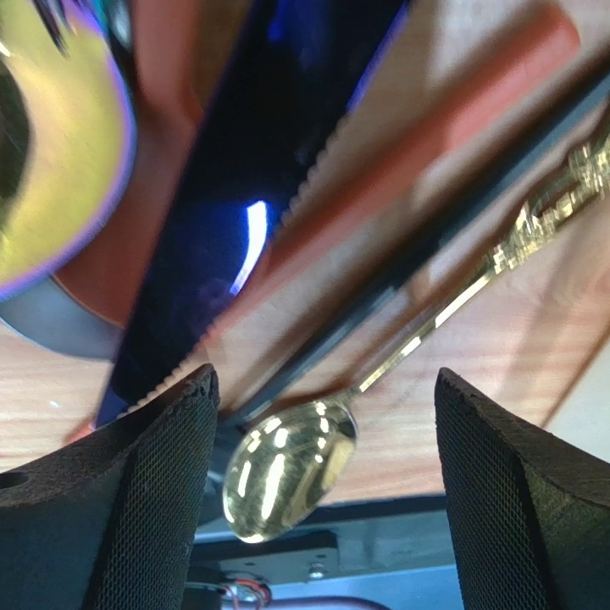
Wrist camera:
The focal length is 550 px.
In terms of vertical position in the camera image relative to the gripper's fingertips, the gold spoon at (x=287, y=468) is further down.
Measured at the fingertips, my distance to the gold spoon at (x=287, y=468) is 6.4 centimeters.
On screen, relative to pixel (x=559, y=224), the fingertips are lower.
